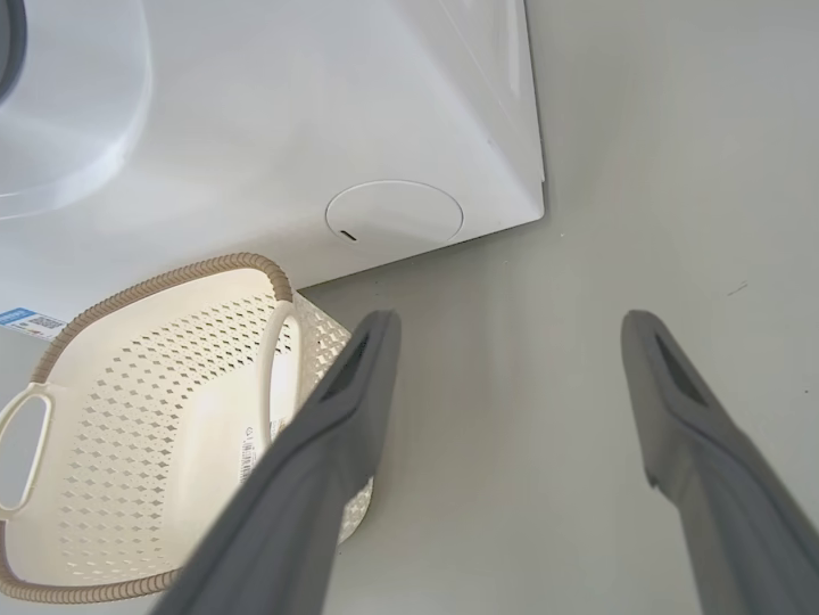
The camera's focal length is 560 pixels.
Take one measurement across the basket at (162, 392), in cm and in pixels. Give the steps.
Physical size ≈ 27.9 cm
Endpoints: (12, 597), (262, 256)
Apparent size = √((262 − 12)² + (597 − 256)²) = 423 px
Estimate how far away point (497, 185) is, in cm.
39.8
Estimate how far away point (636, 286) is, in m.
0.39
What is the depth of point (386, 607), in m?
0.37
